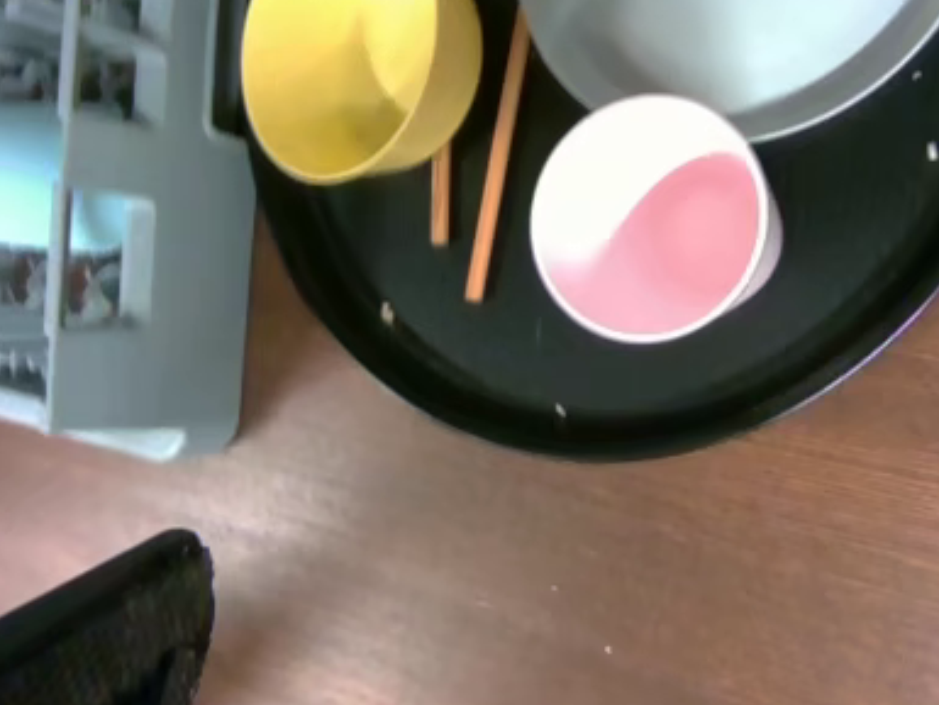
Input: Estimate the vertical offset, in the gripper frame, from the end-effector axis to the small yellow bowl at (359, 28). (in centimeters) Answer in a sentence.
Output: The vertical component of the small yellow bowl's offset from the gripper axis, in the wrist image, is 2.5 cm up.
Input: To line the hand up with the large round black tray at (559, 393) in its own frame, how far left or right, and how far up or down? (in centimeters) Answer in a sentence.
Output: It's 1.2 cm to the left and 11.7 cm down in the gripper's frame.
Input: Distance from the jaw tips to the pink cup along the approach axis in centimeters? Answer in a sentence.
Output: Moving straight along its axis, the tool tip reaches the level of the pink cup after 19.3 cm.
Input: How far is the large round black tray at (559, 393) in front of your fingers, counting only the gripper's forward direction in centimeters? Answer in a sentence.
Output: The axial distance from the jaws to the large round black tray is 22.7 cm.
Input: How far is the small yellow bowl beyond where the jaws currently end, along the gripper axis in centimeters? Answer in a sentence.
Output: Moving straight along its axis, the tool tip reaches the level of the small yellow bowl after 33.6 cm.
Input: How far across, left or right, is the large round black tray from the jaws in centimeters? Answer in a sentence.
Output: Seen from the wrist camera, the large round black tray is offset from the fingertips by 1.2 cm to the left.
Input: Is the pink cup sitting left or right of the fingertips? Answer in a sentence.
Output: To grasp the pink cup, the jaws have to slide right.
